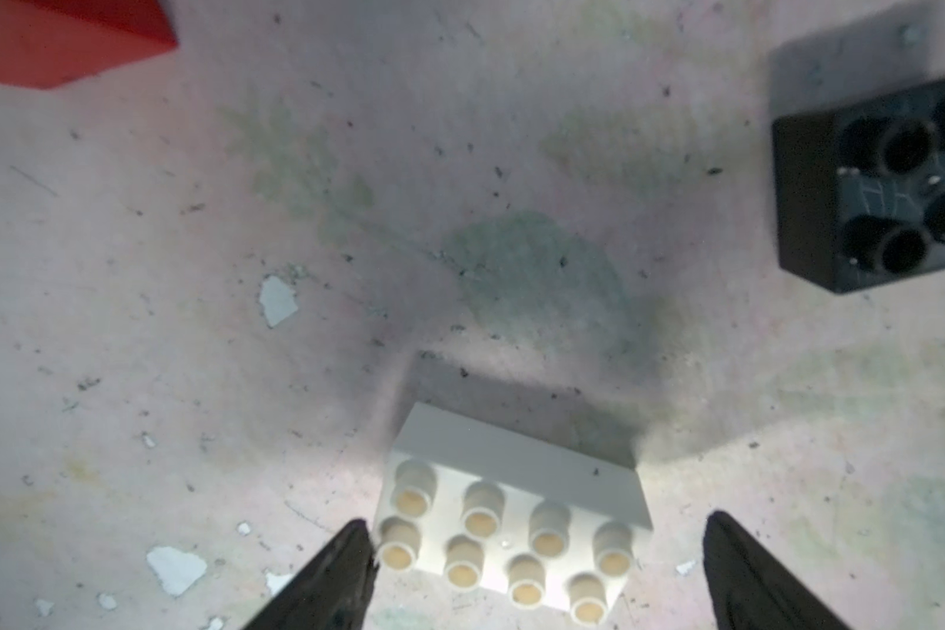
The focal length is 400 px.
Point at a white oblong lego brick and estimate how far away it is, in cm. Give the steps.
Pixel: (511, 520)
Endpoints: (384, 478), (634, 556)
Size in the image = √((634 − 384)² + (556 − 478)²) = 262 px
True size ≈ 5.9 cm
Depth = focal length × true size / size in the image = 400 × 5.9 / 262 = 9.0 cm
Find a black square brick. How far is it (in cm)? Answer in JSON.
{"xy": [901, 178], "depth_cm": 6.8}
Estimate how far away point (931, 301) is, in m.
0.095
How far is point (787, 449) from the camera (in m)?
0.108
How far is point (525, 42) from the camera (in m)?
0.080
